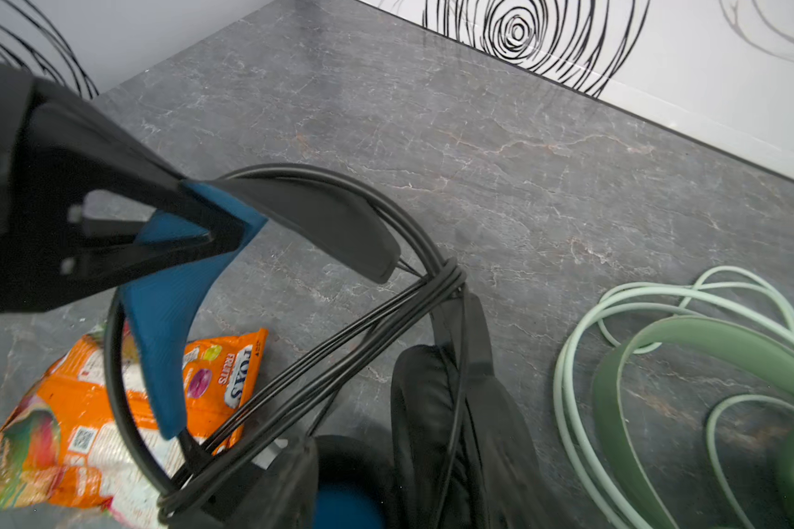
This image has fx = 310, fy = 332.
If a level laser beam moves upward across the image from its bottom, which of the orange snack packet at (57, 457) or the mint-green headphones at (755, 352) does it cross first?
the orange snack packet
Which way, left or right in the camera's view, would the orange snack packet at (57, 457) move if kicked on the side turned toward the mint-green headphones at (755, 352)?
left
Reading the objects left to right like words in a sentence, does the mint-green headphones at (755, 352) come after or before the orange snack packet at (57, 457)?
after
